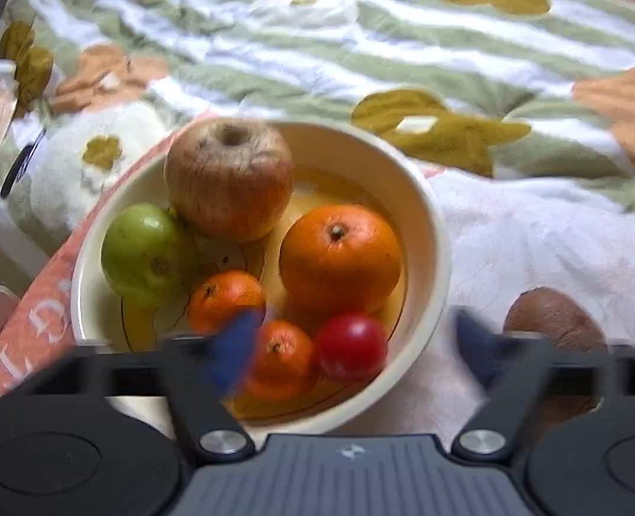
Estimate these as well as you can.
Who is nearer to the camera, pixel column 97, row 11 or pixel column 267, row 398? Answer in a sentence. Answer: Pixel column 267, row 398 sits closer.
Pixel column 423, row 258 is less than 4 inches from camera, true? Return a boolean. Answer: False
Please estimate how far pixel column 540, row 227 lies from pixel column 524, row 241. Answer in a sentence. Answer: The distance is about 0.6 inches.
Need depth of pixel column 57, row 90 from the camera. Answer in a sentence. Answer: It's roughly 28.8 inches from the lens.
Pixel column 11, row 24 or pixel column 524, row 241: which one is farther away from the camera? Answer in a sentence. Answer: The more distant is pixel column 11, row 24.
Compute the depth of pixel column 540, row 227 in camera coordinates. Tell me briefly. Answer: About 9.4 inches from the camera.
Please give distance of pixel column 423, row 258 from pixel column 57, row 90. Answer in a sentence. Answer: They're about 33.3 inches apart.
